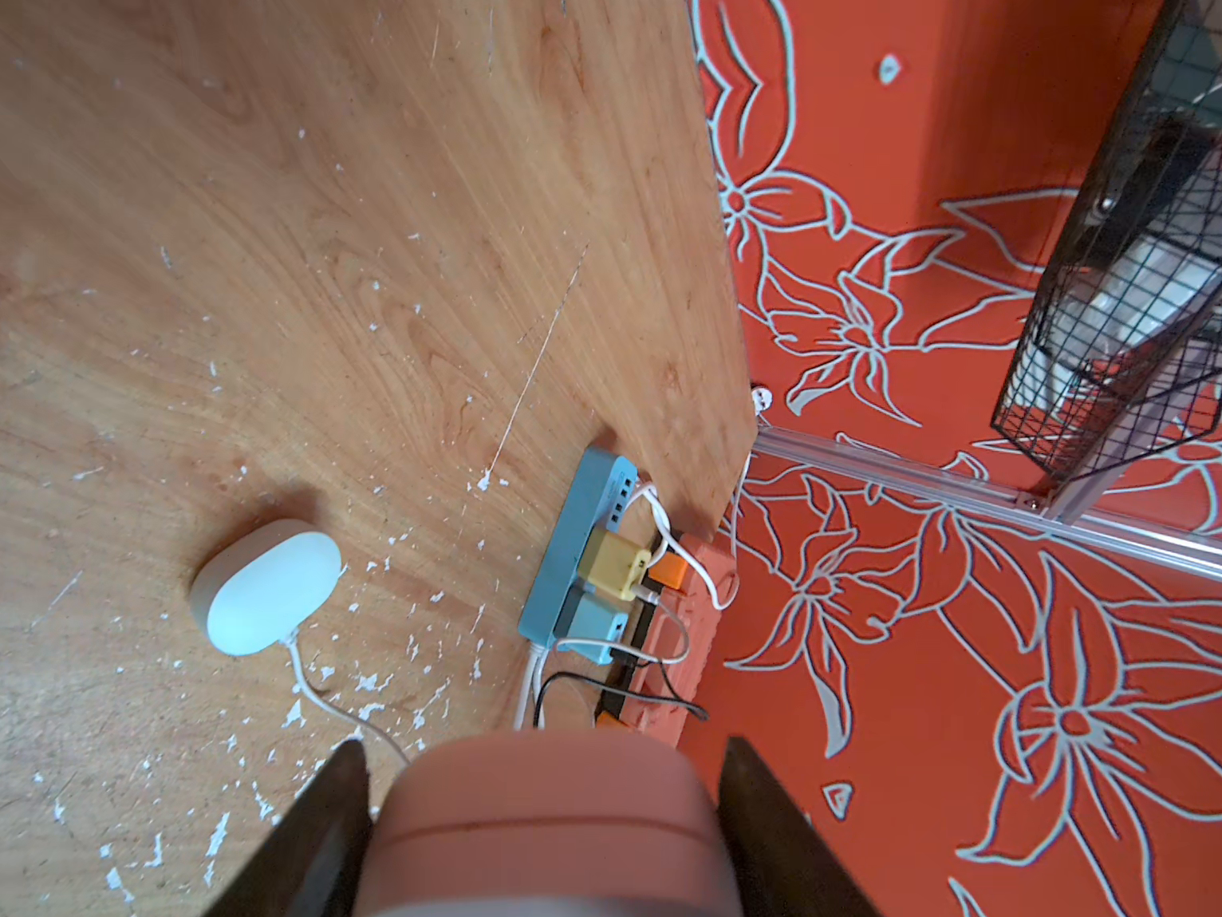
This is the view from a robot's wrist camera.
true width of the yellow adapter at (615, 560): 5 centimeters
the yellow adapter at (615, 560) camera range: 41 centimeters
